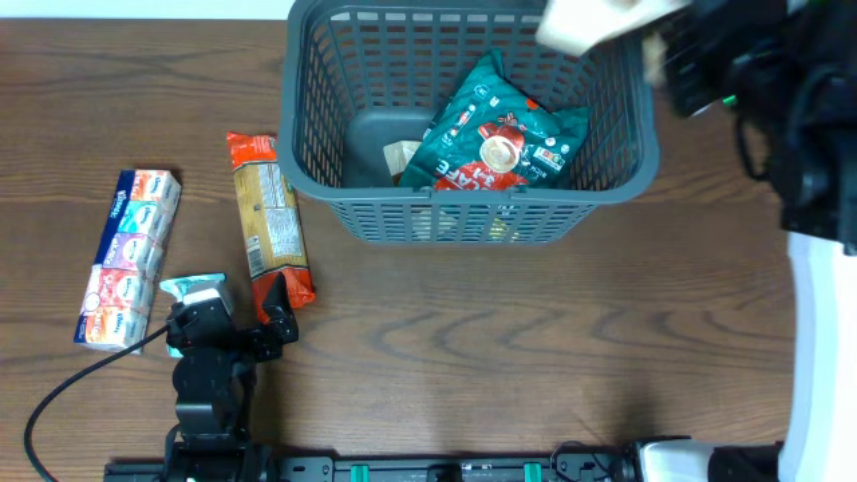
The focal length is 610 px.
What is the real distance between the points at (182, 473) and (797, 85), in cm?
62.0
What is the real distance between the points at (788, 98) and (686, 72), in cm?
9.3
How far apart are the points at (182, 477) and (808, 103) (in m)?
0.613
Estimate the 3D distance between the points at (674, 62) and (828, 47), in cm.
11.7
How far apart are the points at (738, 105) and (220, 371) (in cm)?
51.0
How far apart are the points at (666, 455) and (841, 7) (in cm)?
45.7
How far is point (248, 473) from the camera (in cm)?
63.3
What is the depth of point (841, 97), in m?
0.373
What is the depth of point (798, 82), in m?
0.405
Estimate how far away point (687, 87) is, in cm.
49.3
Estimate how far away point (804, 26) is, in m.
0.375
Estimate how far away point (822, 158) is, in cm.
35.6
